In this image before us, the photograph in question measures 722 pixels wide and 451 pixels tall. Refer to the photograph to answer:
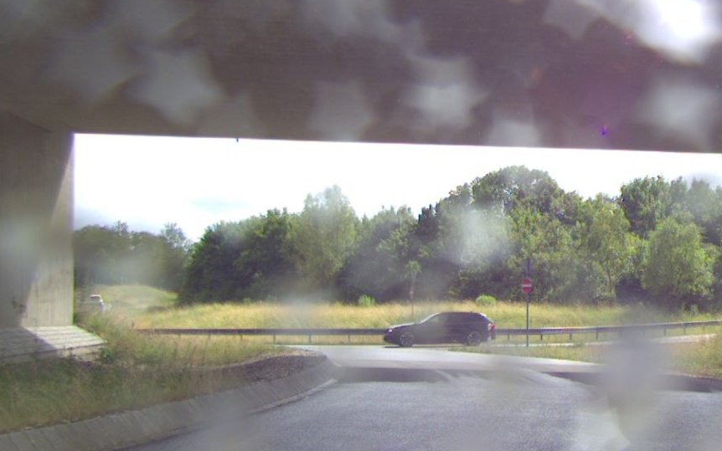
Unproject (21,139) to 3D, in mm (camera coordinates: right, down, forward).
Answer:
(-7496, -1802, 20574)

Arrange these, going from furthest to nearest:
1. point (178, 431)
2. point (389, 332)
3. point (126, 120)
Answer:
point (389, 332)
point (126, 120)
point (178, 431)

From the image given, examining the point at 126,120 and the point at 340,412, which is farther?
the point at 126,120

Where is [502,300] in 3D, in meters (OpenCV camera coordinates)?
(9.17, 4.67, 52.53)

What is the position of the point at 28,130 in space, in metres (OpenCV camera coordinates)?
(-7.47, -2.02, 20.96)

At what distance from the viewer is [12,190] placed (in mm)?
20044

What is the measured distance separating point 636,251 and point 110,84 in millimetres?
52989

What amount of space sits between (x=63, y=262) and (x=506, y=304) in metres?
33.6

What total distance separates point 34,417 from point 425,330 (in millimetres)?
28787

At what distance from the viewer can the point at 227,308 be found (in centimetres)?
6049

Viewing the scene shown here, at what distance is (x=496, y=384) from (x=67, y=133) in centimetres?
1450

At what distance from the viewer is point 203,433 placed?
8.71 meters

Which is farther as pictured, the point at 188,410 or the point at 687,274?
the point at 687,274

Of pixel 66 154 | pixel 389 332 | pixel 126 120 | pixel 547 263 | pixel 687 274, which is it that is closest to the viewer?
pixel 126 120

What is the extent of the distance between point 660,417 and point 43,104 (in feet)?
48.2

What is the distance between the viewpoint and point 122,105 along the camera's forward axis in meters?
19.0

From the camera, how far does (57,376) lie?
35.1ft

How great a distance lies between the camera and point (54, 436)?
793 cm

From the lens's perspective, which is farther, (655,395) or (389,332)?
(389,332)

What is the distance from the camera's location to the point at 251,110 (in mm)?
19064

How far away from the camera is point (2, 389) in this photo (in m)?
9.90

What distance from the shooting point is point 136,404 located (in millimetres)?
9180

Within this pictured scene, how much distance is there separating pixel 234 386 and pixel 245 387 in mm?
387
